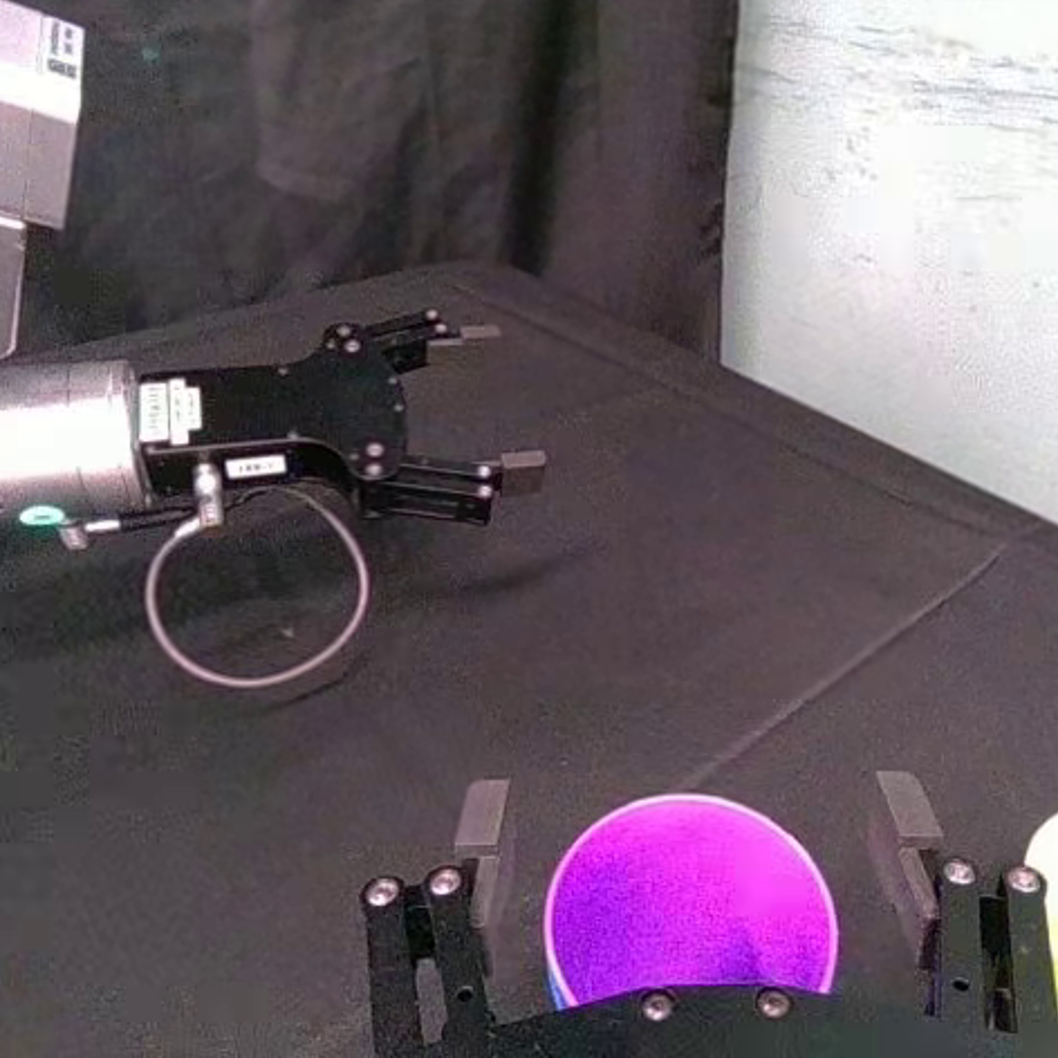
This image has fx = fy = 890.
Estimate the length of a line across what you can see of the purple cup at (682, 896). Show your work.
Physical size ≈ 6.6 cm
Endpoints: (545, 905), (827, 888)
Size in the image = √((827 − 545)² + (905 − 888)²) = 283 px
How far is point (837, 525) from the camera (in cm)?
47.8
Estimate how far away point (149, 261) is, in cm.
68.2
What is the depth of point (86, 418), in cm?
30.6
